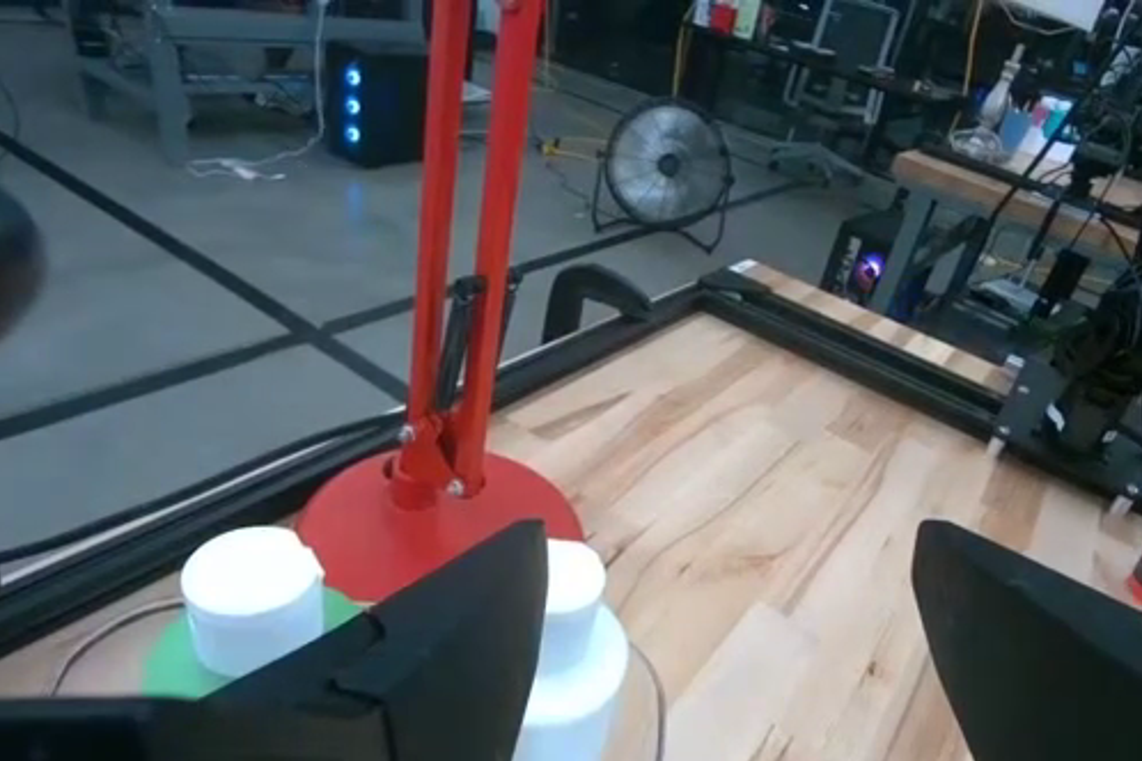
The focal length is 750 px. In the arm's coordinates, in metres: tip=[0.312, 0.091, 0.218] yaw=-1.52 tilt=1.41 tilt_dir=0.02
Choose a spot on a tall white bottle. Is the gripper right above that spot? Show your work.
Tall white bottle: pixel (585, 642)
Going straight down, the gripper lands: below the picture
Offset right in the picture ≈ -0.018 m
Offset up in the picture ≈ 0.049 m
Picture right, in the arm's axes = (cos(yaw), sin(yaw)) = (cos(-1.52), sin(-1.52)) = (0.051, -0.999)
Picture up, in the arm's axes = (-sin(yaw), cos(yaw)) = (0.999, 0.051)
Move = offset right × picture right + offset up × picture up = -0.018 × (0.051, -0.999) + 0.049 × (0.999, 0.051) = (0.048, 0.020) m
Goal = tip + move = (0.312, 0.091) + (0.048, 0.020) = (0.360, 0.111) m
Length of the move = √(0.048² + 0.020²) = 0.052 m
Lined up (within 0.02 m)? 0.052 ≥ 0.02, so no
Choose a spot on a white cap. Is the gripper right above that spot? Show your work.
White cap: pixel (253, 571)
Going straight down, the gripper lands: below the picture
Offset right in the picture ≈ -0.093 m
Offset up in the picture ≈ 0.039 m
Picture right, in the arm's axes = (cos(yaw), sin(yaw)) = (cos(-1.52), sin(-1.52)) = (0.051, -0.999)
Picture up, in the arm's axes = (-sin(yaw), cos(yaw)) = (0.999, 0.051)
Move = offset right × picture right + offset up × picture up = -0.093 × (0.051, -0.999) + 0.039 × (0.999, 0.051) = (0.034, 0.095) m
Goal = tip + move = (0.312, 0.091) + (0.034, 0.095) = (0.346, 0.186) m
Length of the move = √(0.034² + 0.095²) = 0.101 m
Lined up (within 0.02 m)? 0.101 ≥ 0.02, so no
